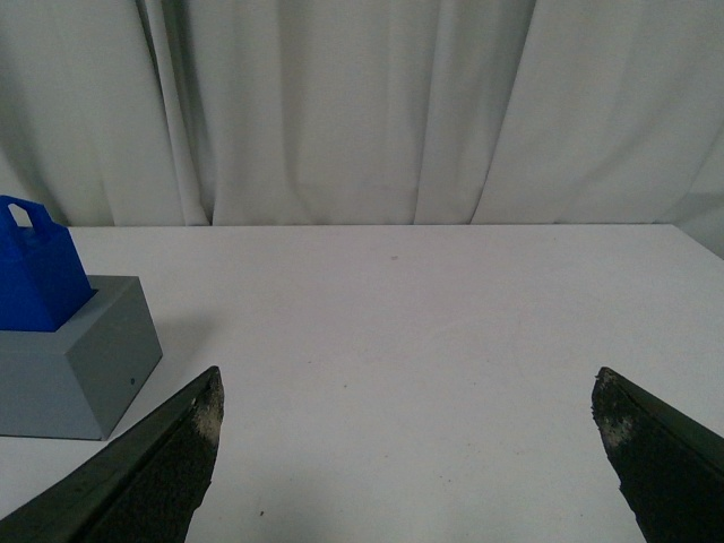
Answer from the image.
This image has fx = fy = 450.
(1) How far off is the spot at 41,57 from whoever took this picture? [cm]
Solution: 49.4 cm
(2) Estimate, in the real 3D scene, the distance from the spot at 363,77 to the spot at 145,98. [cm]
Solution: 24.9 cm
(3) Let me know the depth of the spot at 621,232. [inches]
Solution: 23.8 in
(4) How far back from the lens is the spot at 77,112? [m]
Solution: 0.531 m
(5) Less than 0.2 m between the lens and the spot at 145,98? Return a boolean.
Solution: False
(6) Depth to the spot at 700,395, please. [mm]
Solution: 347 mm
